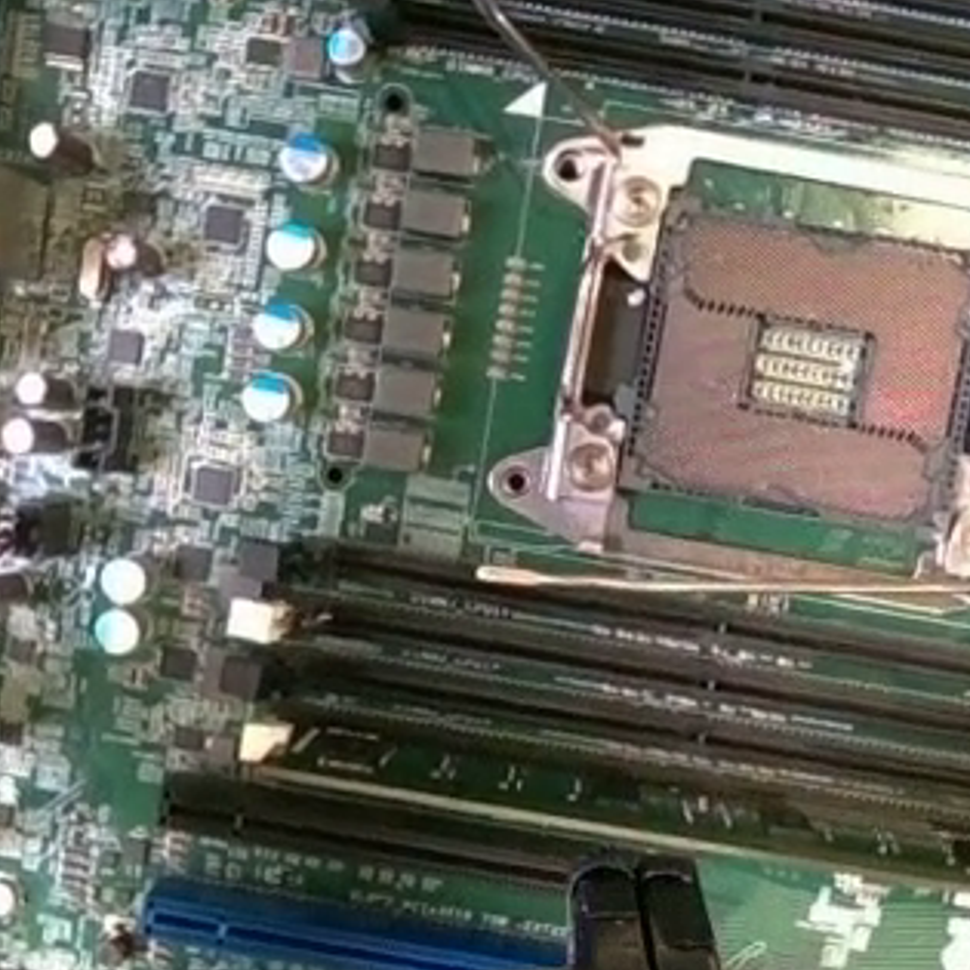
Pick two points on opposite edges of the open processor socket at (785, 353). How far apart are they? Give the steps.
Physical size ≈ 7.6 cm
Endpoints: (747, 573), (821, 148)
Size in pixels = √((821 - 747)² + (573 - 148)²) = 431 px
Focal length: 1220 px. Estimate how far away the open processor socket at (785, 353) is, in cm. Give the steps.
Depth = focal length · physical size / size in pixels = 1220 · 7.6 / 431 = 21.5 cm
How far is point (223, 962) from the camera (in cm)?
22.8
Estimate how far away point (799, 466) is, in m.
0.215
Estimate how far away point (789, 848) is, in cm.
19.7
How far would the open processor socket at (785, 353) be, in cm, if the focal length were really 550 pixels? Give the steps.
Depth = focal length · physical size / size in pixels = 550 · 7.6 / 431 = 9.7 cm
